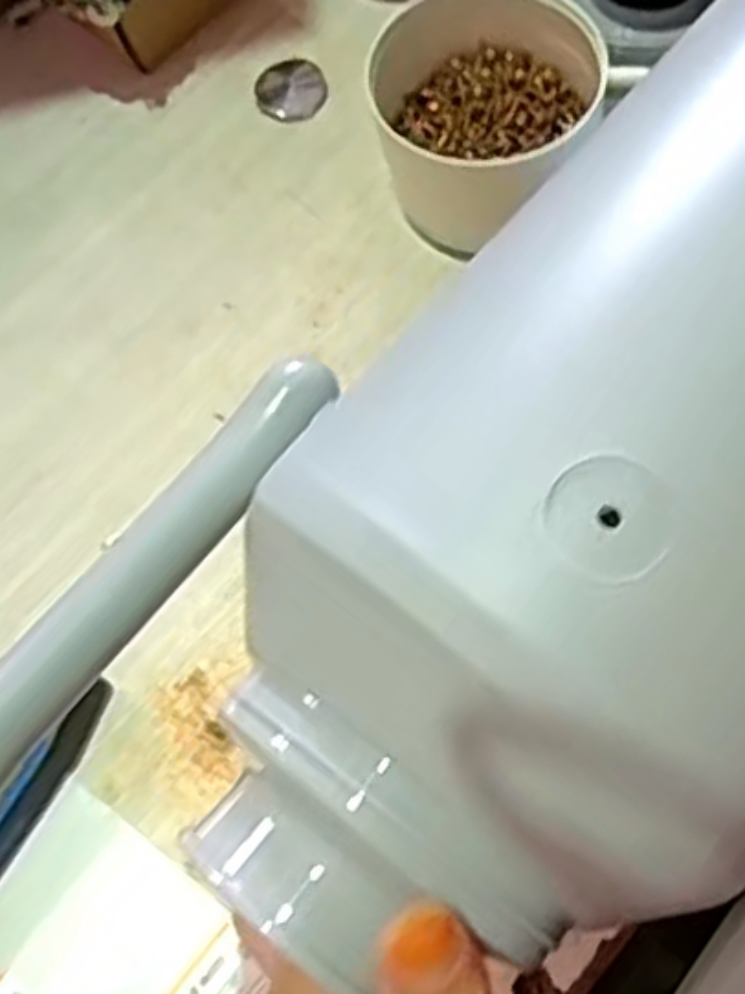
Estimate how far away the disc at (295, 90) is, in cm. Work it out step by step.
Edges: (253, 90), (328, 90)
Physical size ≈ 4.1 cm
Size in pixels = 328 - 253 = 75 px
Focal length ≈ 1080 px
Distance = focal length * physical size / size in pixels = 1080 * 4.1 / 75 = 59.0 cm
